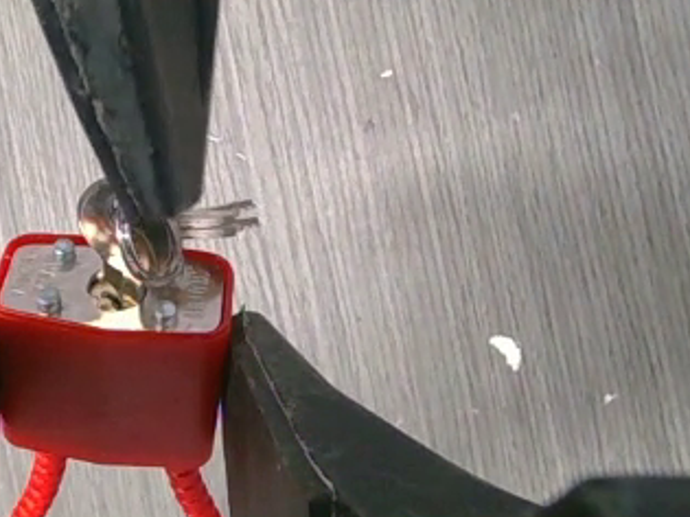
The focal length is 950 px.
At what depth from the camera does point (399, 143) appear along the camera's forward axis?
0.277m

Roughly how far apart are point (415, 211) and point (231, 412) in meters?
0.161

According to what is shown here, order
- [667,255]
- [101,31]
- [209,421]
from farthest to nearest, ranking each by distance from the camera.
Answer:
1. [667,255]
2. [209,421]
3. [101,31]

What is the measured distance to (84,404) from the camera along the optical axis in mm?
133

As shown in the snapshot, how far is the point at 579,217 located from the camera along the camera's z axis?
0.875ft

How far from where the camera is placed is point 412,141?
276 millimetres

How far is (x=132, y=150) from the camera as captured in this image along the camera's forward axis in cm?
9.3

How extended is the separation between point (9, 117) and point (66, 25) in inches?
9.83

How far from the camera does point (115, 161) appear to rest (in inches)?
3.82

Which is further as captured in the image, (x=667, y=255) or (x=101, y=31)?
(x=667, y=255)

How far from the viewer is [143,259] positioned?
12.8 cm

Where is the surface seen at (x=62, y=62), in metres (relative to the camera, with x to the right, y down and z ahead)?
(-0.026, -0.018, 0.084)

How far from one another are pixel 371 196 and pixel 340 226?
0.042 feet

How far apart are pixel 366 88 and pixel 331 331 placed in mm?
72

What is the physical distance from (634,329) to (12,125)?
202 mm

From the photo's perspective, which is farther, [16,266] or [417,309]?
[417,309]

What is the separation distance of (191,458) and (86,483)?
0.193m

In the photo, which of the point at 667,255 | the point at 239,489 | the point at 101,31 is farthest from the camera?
the point at 667,255

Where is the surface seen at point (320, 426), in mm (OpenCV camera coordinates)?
(-3, 17, 98)

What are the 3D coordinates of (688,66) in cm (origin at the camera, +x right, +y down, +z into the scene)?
(8.2, -4.8, 25.6)

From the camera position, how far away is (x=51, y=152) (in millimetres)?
308

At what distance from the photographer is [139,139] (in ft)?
0.303
